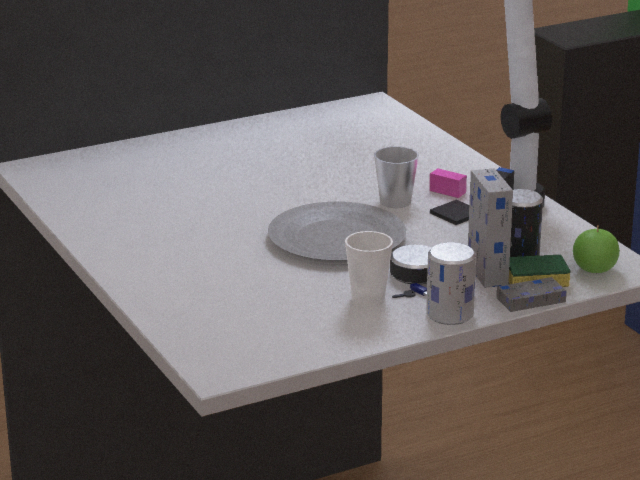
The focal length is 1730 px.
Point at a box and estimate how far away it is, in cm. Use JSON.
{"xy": [448, 183], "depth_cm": 311.2}
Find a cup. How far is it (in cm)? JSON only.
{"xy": [396, 175], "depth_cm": 303.7}
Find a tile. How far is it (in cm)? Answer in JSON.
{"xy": [452, 212], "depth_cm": 303.8}
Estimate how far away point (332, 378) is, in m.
2.573
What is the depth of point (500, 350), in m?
4.476
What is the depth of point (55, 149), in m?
3.307
